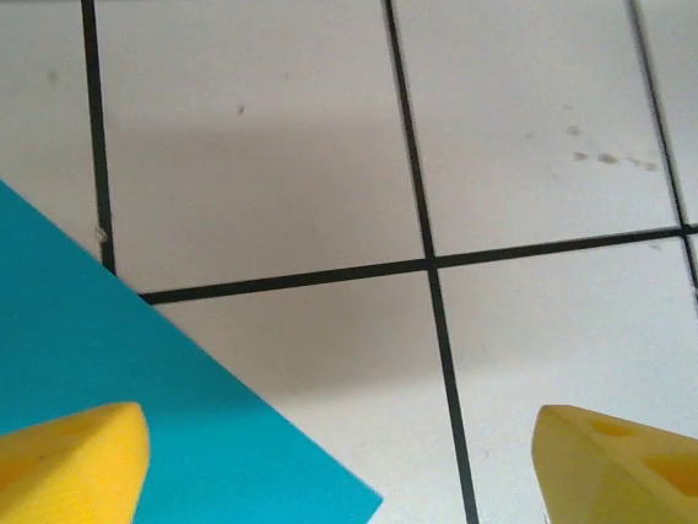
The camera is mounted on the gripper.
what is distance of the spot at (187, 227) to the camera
Close to 14.6 centimetres.

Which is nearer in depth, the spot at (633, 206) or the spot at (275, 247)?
the spot at (275, 247)

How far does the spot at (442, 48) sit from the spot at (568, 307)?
Close to 10.0 centimetres.

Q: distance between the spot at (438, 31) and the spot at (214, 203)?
~10.0 centimetres

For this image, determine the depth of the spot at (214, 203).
Maybe 14.8 centimetres.

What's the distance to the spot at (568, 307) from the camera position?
That's 16.9 centimetres.

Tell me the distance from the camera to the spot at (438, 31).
About 17.1 centimetres.

